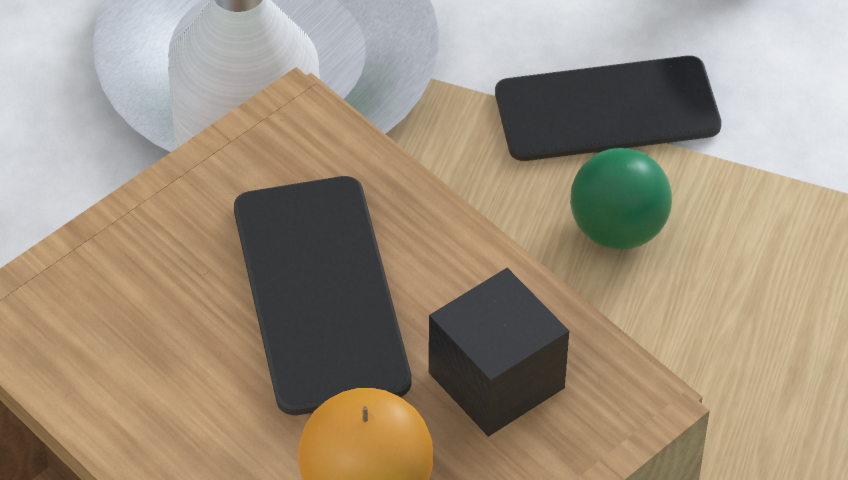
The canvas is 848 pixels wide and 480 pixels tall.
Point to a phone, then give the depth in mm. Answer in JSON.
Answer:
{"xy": [320, 292], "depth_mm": 1463}

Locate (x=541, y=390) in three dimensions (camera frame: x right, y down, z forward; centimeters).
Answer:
(5.9, 7.6, 142.2)

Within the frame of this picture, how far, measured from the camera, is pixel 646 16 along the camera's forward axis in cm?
199.6

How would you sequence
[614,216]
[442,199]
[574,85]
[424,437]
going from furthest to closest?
[574,85], [614,216], [442,199], [424,437]

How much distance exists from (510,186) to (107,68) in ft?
0.948

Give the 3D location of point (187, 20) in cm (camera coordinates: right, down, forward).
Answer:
(-16.6, -15.4, 198.4)

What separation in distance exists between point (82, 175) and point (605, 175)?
14.00 inches

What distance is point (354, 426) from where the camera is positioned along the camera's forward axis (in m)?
1.349

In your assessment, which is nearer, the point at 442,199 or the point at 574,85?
the point at 442,199

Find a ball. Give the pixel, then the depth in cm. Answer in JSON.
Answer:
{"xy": [621, 198], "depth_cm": 181.7}

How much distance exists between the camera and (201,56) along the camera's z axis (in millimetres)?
1620

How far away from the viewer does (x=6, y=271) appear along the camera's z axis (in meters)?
1.480

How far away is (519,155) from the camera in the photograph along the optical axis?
6.257 ft

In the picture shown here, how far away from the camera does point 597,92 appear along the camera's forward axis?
6.365ft

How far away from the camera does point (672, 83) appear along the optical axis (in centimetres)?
194.5

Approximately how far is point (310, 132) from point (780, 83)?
0.522 meters

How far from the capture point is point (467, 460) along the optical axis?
55.51 inches

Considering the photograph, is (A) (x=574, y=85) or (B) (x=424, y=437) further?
(A) (x=574, y=85)

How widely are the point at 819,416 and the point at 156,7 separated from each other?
1.811 feet
